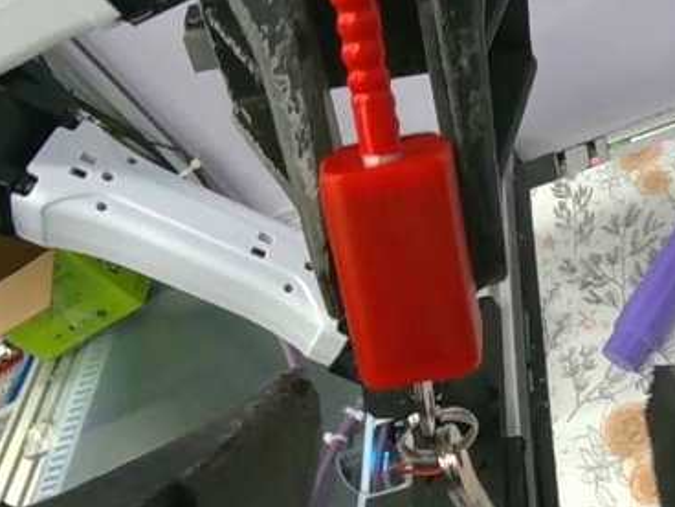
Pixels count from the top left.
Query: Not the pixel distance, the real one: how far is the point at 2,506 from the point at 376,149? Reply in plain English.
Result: The distance separating the point at 2,506 and the point at 376,149 is roughly 82.1cm.
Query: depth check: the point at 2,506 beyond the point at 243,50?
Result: Yes
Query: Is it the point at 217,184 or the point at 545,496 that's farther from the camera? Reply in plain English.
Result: Of the two, the point at 217,184 and the point at 545,496, the farther is the point at 217,184.
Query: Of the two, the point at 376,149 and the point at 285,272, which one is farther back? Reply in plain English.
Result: Comparing the point at 376,149 with the point at 285,272, the object at greater depth is the point at 285,272.
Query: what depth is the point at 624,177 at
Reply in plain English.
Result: The distance between the lens and the point at 624,177 is 63.3cm.
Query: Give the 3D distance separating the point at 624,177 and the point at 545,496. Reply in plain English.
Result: The distance separating the point at 624,177 and the point at 545,496 is roughly 28.1cm.
